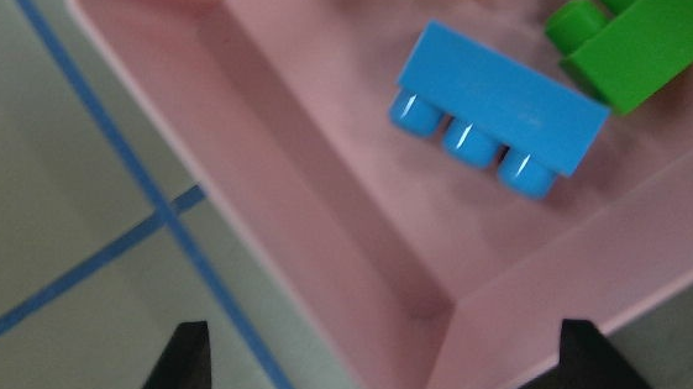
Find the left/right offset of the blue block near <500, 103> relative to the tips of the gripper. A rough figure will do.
Estimate: 6cm to the right.

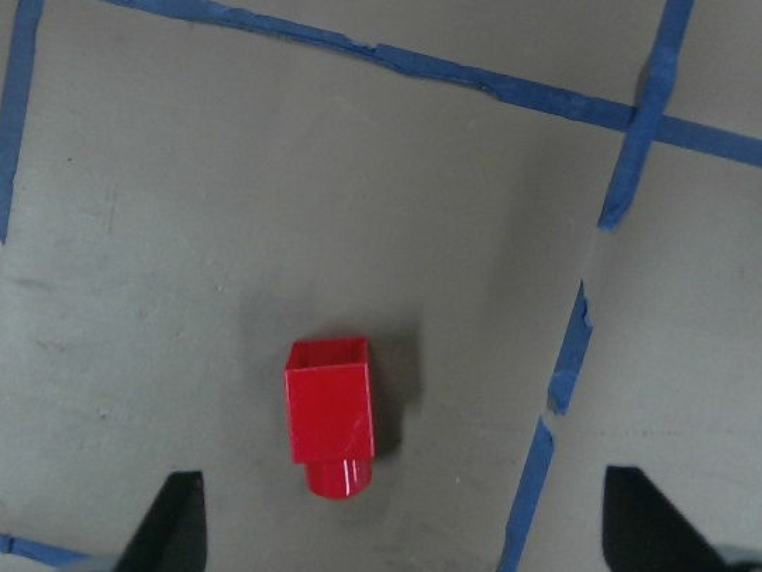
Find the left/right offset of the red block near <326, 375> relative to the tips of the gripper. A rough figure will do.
Estimate: 2cm to the left.

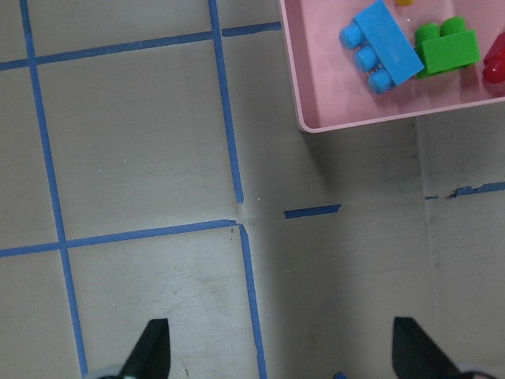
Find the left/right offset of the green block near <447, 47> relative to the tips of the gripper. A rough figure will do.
Estimate: 21cm to the right.

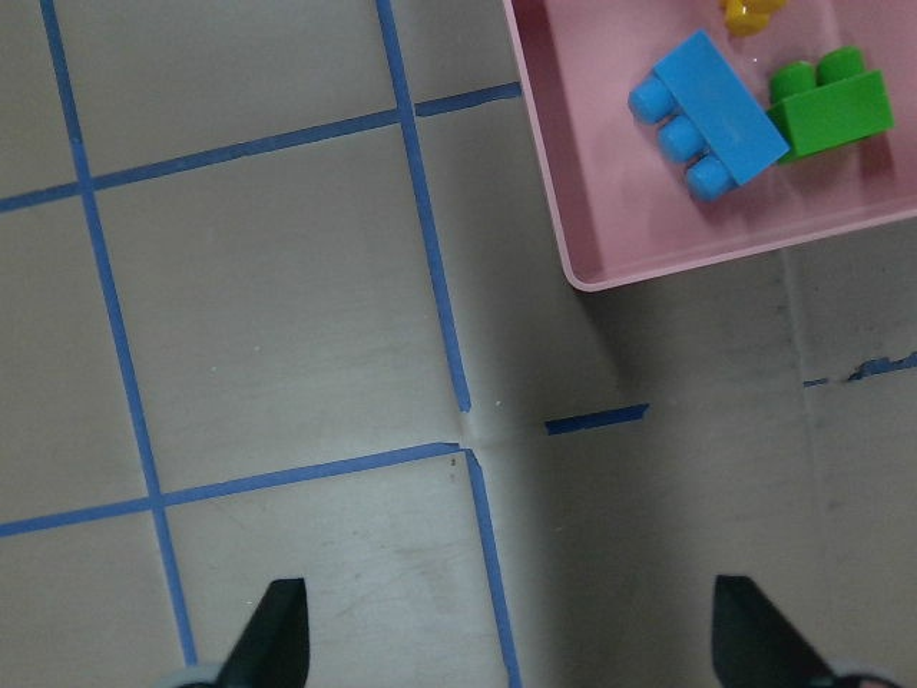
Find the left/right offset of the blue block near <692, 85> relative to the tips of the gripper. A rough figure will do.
Estimate: 13cm to the right.

